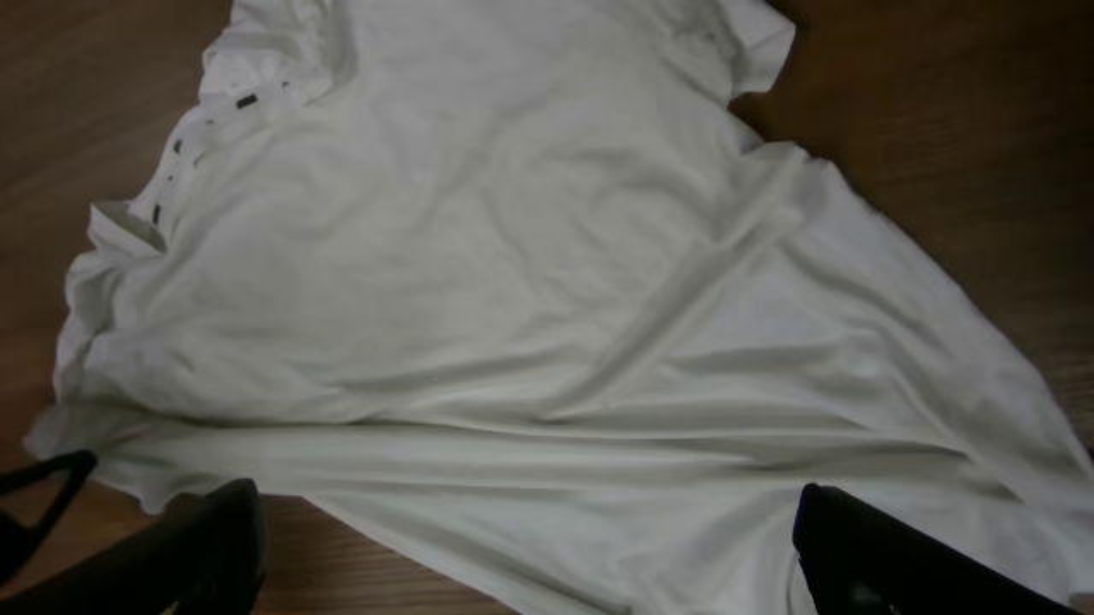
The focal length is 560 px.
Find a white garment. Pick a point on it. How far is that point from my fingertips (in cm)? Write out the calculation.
Where the fingertips would meet: pixel (540, 509), depth ≈ 9.5 cm
White garment: pixel (476, 301), depth ≈ 34.8 cm
Forward = object depth - fingertip depth = 34.8 - 9.5 = 25.3 cm
Right of the fingertips ≈ -4.1 cm
Down from the fingertips ≈ -3.8 cm
Total distance = sqrt(forward^2 + right^2 + down^2) = sqrt(25.3^2 + (-4.1)^2 + (-3.8)^2) = 25.9 cm
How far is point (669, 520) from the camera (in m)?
0.364
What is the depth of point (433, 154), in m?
0.325
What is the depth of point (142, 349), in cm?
40.1
